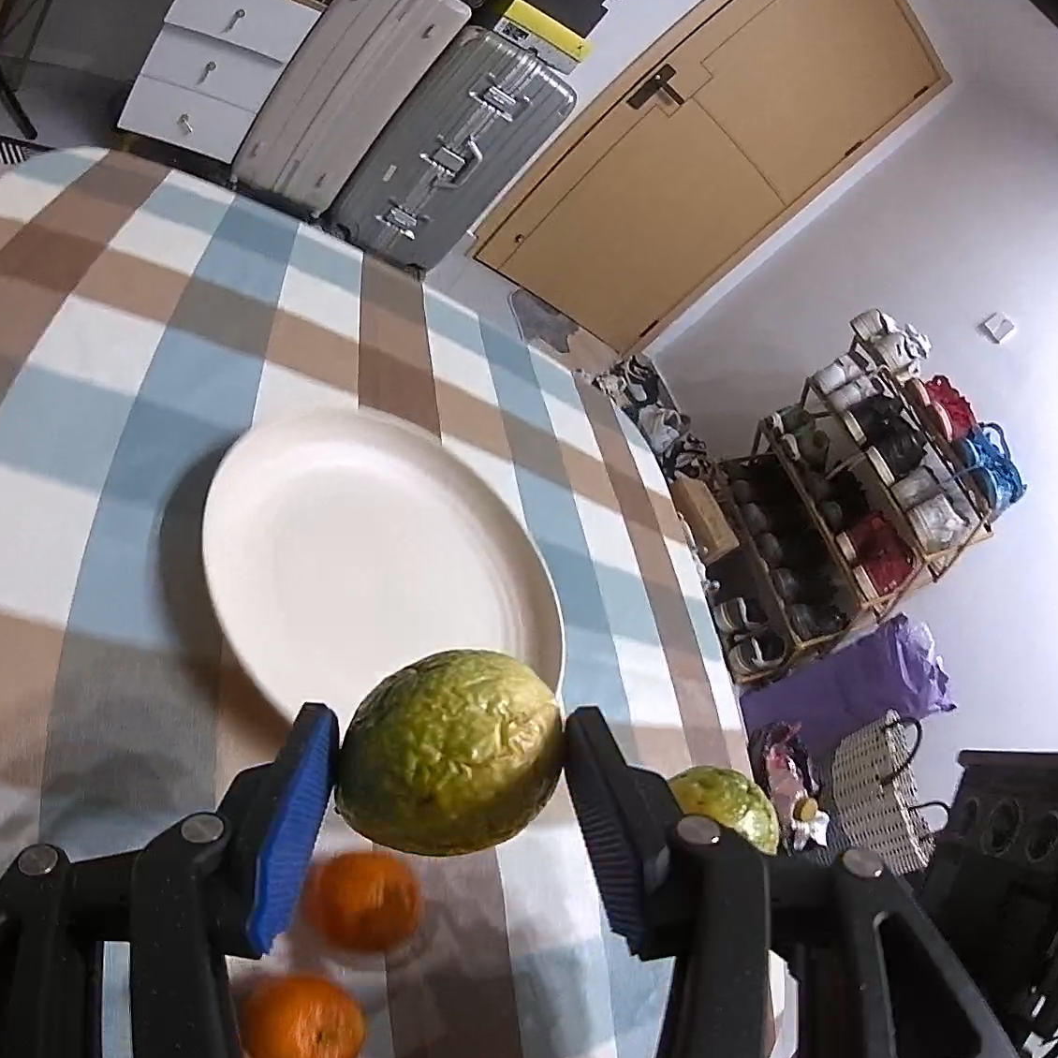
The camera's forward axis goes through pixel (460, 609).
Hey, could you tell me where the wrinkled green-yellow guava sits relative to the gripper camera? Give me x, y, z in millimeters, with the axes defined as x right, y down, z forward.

[0, 34, 103]

